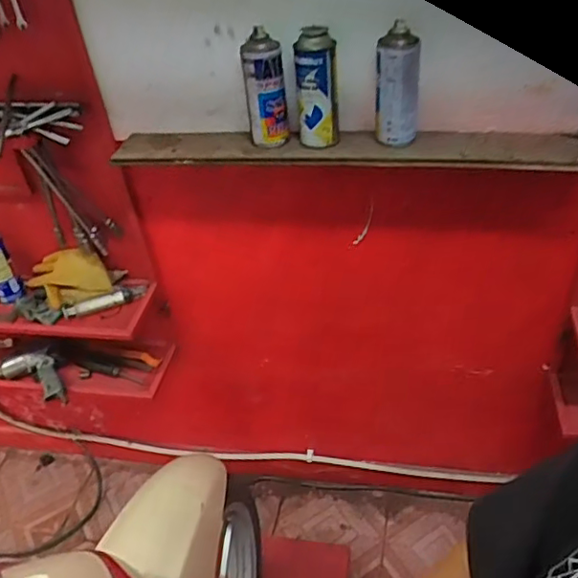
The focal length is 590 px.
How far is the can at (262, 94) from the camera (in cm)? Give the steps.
Endpoints: (256, 25), (272, 147)
Real span ≈ 20.3 cm
Span in pixels = √((272 − 256)² + (147 − 25)²) = 123 px
Distance = focal length × real span / span in pixels = 590 × 20.3 / 123 = 97.4 cm
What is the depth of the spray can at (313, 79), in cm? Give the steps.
Endpoints: (313, 25), (318, 148)
Real span ≈ 19.9 cm
Span in pixels = √((318 − 313)² + (148 − 25)²) = 123 px
Distance = focal length × real span / span in pixels = 590 × 19.9 / 123 = 95.5 cm
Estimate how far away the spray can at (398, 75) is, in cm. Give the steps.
Endpoints: (400, 18), (394, 147)
Real span ≈ 20.6 cm
Span in pixels = √((400 − 394)² + (147 − 18)²) = 129 px
Distance = focal length × real span / span in pixels = 590 × 20.6 / 129 = 94.2 cm
